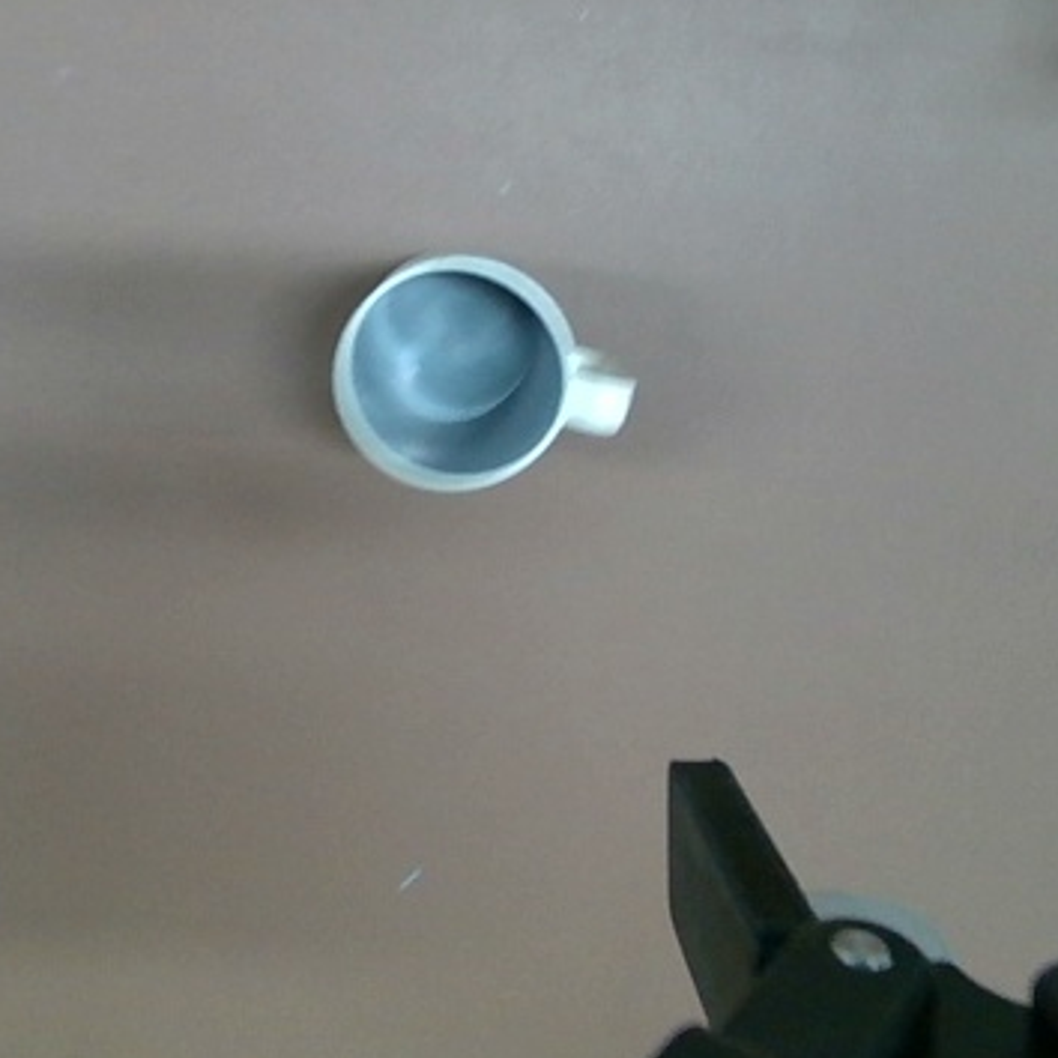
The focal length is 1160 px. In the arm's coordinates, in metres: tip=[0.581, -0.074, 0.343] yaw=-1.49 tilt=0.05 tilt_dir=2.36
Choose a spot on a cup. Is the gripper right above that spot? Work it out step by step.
Cup: pixel (464, 372)
Going straight down, the gripper lands at: (404, 383)
Error right in the image ≈ 0.026 m
Error up in the image ≈ 0.005 m
Image right, in the arm's axes = (cos(yaw), sin(yaw)) = (cos(-1.49), sin(-1.49)) = (0.081, -0.997)
Image up, in the arm's axes = (-sin(yaw), cos(yaw)) = (0.997, 0.081)
Move = error right × image right + error up × image up = 0.026 × (0.081, -0.997) + 0.005 × (0.997, 0.081) = (0.007, -0.026) m
Target = tip + move = (0.581, -0.074) + (0.007, -0.026) = (0.588, -0.100) m
Distance to move = √(0.007² + (-0.026)²) = 0.027 m
Lined up (within 0.02 m)? 0.027 ≥ 0.02, so no
